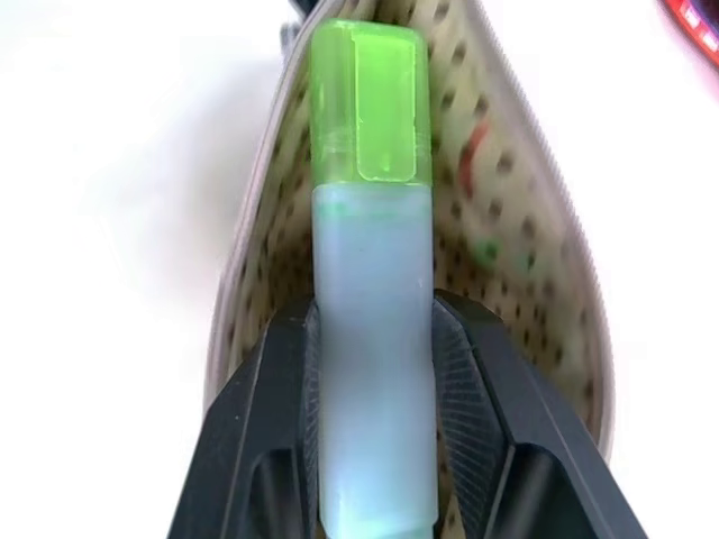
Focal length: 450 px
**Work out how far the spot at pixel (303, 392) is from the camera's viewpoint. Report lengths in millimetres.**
64

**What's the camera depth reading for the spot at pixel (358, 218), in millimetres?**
89

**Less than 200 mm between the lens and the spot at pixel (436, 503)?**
yes

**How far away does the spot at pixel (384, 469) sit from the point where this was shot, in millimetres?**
90

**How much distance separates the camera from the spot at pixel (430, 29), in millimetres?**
106

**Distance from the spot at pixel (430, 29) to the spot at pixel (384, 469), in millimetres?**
101

